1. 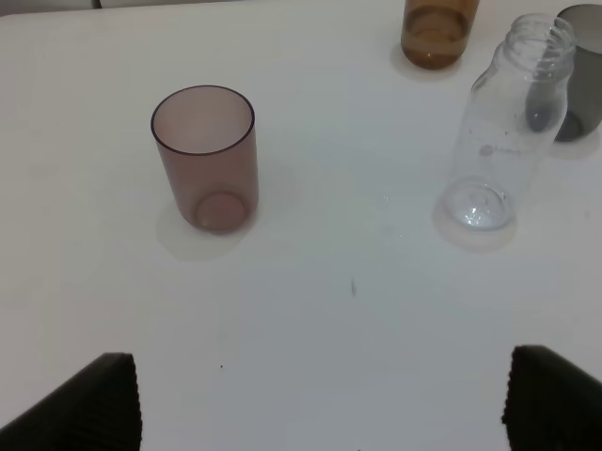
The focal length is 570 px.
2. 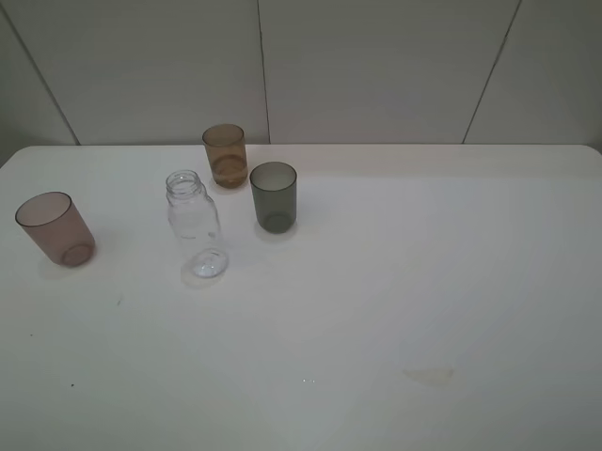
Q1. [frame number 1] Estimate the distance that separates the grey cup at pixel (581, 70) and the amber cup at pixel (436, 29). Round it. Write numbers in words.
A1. fifteen centimetres

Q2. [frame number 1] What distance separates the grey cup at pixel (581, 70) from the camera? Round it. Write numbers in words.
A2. forty-six centimetres

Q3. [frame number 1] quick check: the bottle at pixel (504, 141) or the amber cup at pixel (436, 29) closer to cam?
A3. the bottle

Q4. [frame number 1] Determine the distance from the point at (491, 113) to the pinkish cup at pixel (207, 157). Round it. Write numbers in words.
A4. twenty centimetres

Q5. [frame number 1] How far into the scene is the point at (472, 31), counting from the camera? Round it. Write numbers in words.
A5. sixty-four centimetres

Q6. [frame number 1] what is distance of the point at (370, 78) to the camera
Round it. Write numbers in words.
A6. fifty-nine centimetres

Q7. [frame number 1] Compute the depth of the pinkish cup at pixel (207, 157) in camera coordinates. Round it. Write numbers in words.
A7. thirty-nine centimetres

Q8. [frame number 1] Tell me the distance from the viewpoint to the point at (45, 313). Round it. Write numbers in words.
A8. forty-two centimetres

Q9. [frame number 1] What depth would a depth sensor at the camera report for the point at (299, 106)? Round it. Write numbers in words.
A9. fifty-six centimetres

